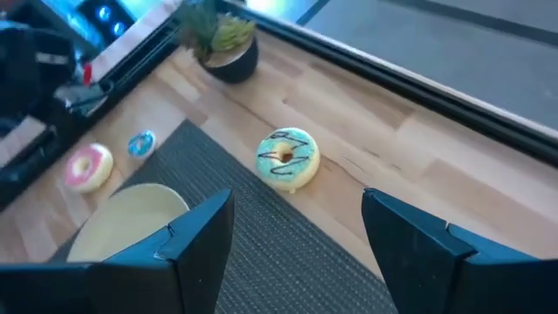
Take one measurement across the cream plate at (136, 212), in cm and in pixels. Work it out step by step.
Real size ≈ 17.5 cm
Opposite edges: (68, 254), (172, 189)
Size in pixels = sqrt((172 - 68)^2 + (254 - 189)^2) = 123 px
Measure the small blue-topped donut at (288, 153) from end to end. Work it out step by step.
Real size ≈ 7.9 cm
Opposite edges: (270, 184), (305, 132)
Size in pixels = sqrt((305 - 270)^2 + (184 - 132)^2) = 63 px
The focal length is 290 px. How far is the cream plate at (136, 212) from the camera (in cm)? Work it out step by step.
Depth = focal length * real size / size in pixels = 290 * 17.5 / 123 = 41.3 cm
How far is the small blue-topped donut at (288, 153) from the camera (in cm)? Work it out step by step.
Depth = focal length * real size / size in pixels = 290 * 7.9 / 63 = 36.4 cm
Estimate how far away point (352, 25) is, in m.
1.64
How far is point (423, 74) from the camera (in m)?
1.36
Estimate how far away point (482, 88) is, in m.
1.25
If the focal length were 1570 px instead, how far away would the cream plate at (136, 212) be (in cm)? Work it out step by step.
Depth = focal length * real size / size in pixels = 1570 * 17.5 / 123 = 223.4 cm
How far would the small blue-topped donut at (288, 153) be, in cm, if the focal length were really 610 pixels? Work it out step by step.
Depth = focal length * real size / size in pixels = 610 * 7.9 / 63 = 76.5 cm
